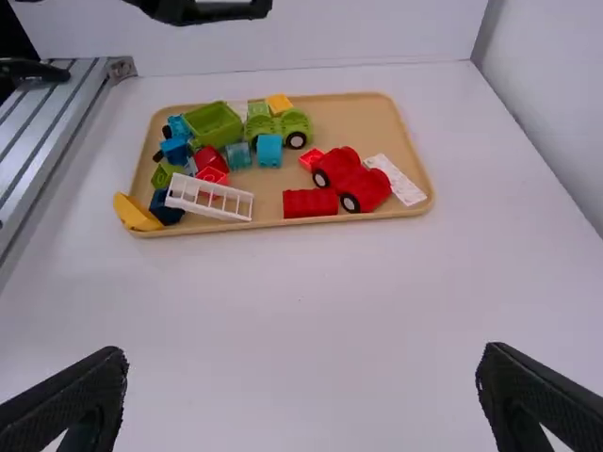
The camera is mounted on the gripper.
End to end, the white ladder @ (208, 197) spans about 4 in.
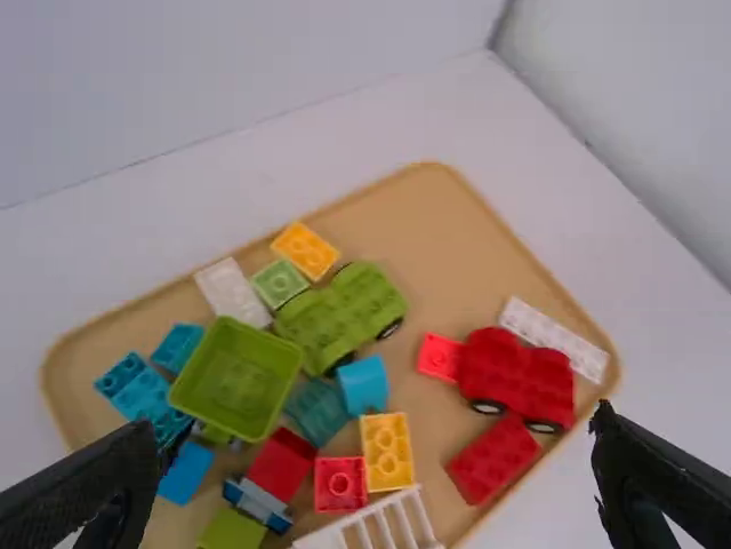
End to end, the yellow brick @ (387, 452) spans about 2 in.
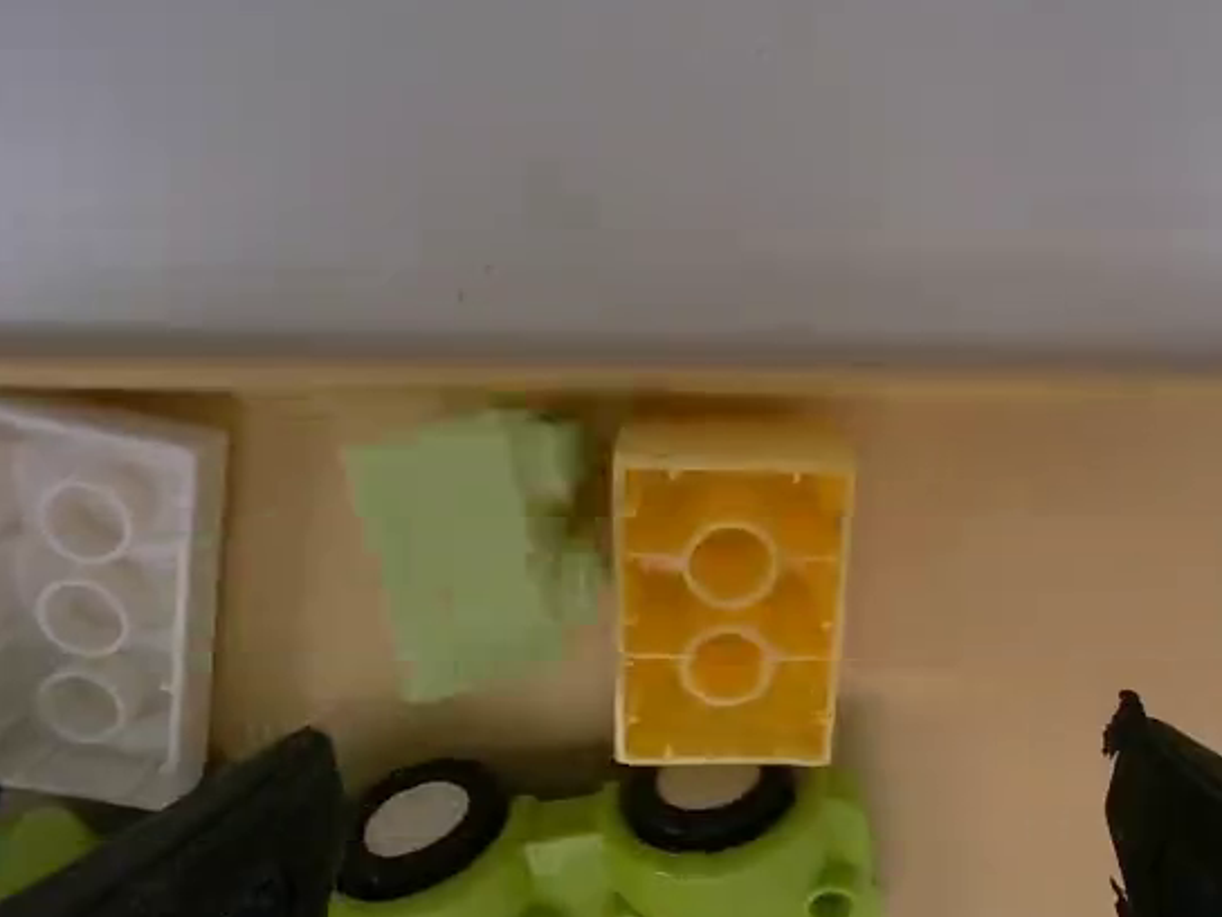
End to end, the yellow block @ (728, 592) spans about 2 in.
